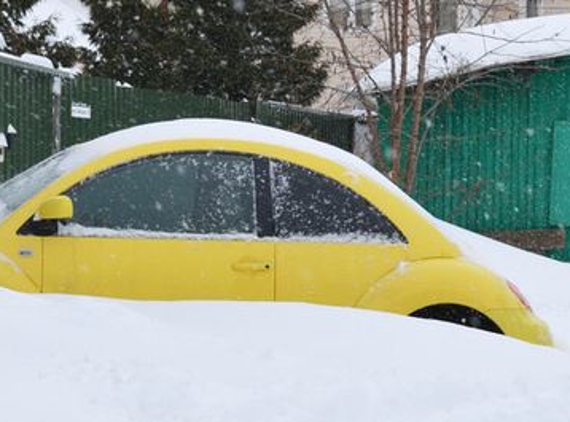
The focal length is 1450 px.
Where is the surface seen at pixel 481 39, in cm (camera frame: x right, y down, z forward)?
(219, -191, 1604)

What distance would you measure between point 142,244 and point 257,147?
86 cm

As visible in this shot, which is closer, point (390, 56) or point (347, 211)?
point (347, 211)

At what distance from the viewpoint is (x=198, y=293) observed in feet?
26.1

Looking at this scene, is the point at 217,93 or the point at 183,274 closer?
the point at 183,274

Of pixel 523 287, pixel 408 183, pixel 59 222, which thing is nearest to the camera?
pixel 59 222

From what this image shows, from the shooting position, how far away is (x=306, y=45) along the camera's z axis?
1927 centimetres

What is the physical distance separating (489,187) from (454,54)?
155cm

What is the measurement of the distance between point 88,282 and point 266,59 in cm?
1144

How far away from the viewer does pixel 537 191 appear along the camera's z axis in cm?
1577

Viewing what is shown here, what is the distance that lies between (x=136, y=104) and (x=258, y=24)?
5.37 metres

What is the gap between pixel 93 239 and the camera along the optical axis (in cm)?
792

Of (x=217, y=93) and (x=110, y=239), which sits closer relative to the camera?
(x=110, y=239)

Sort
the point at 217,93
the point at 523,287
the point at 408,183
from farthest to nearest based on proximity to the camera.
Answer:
1. the point at 217,93
2. the point at 408,183
3. the point at 523,287

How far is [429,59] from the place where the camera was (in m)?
16.2

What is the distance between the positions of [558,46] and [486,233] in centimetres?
217

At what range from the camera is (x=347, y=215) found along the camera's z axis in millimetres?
8069

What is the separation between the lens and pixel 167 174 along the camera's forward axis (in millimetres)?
8130

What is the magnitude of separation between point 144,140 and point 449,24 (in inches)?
352

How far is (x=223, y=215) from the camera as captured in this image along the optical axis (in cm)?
806

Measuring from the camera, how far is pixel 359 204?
8.09 metres

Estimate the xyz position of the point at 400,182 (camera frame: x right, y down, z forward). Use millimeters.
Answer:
(1198, -297, 15051)

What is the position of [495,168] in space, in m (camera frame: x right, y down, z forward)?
(2.33, -0.47, 15.97)
